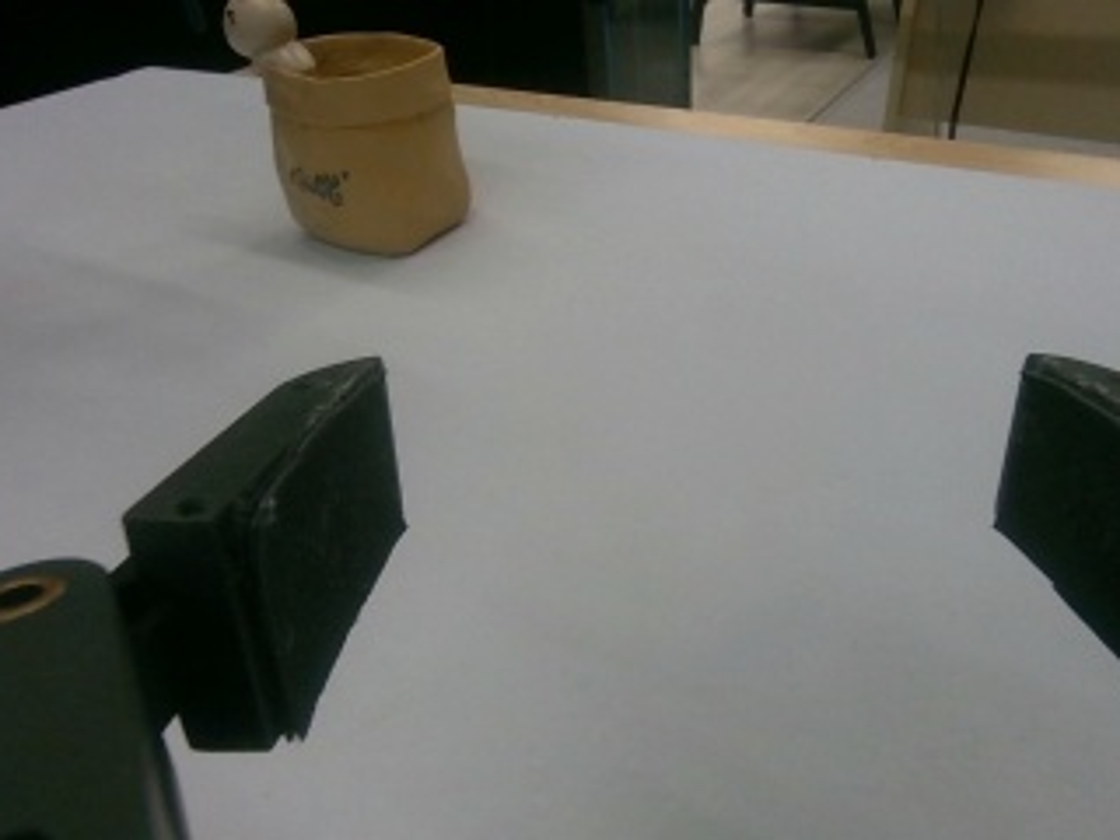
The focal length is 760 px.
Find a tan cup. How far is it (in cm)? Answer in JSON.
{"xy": [362, 148], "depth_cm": 30.8}
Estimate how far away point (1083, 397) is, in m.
0.086
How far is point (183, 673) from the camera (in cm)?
6.9
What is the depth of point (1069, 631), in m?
0.174
